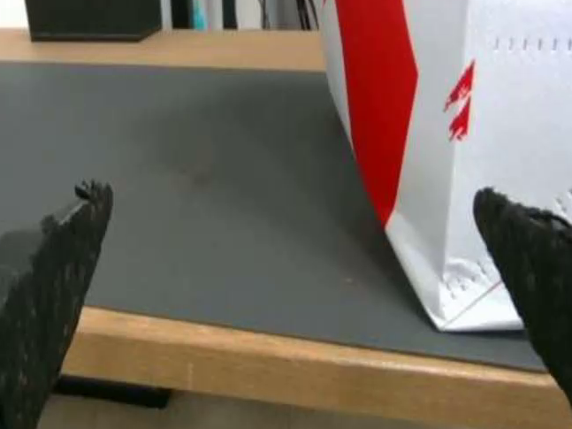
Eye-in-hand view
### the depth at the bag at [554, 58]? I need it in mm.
175

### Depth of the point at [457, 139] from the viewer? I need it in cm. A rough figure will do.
18

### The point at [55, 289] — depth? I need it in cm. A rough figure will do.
9

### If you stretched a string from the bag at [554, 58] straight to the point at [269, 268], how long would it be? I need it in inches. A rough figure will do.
6

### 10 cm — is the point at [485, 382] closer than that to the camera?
No

